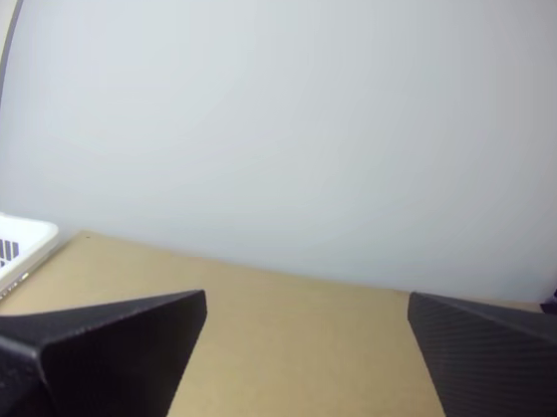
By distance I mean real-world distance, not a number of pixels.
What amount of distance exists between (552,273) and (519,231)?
221mm

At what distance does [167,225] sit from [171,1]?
46.7 centimetres

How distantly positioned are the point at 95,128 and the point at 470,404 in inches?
29.55

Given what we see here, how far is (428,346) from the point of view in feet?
0.296

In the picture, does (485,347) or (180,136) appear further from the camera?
(180,136)

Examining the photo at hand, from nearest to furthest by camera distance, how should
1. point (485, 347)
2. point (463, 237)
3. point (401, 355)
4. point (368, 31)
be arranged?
point (485, 347), point (401, 355), point (368, 31), point (463, 237)

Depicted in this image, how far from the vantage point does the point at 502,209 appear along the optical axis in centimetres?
70.7

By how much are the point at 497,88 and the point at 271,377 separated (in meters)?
0.744

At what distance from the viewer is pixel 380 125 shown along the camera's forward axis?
0.664m

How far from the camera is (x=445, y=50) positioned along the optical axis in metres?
0.621

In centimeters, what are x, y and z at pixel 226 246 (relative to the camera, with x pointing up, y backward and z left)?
(-7.8, -70.4, 10.8)

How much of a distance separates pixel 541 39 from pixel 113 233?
44.05 inches

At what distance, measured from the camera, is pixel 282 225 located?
70.2 centimetres

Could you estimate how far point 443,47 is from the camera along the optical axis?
24.38 inches

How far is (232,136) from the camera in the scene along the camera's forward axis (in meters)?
0.657

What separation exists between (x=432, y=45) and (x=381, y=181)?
0.323 m

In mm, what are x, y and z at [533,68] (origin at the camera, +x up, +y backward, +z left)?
(348, -611, -609)

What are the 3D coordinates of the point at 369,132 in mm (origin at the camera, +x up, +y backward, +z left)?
(154, -667, -182)

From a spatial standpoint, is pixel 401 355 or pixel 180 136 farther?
pixel 180 136

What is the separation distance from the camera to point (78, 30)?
58.5 centimetres

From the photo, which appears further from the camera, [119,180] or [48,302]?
[119,180]

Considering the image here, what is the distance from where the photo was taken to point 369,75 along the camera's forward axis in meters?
0.639

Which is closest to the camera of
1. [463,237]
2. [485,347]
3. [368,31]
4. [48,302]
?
[485,347]
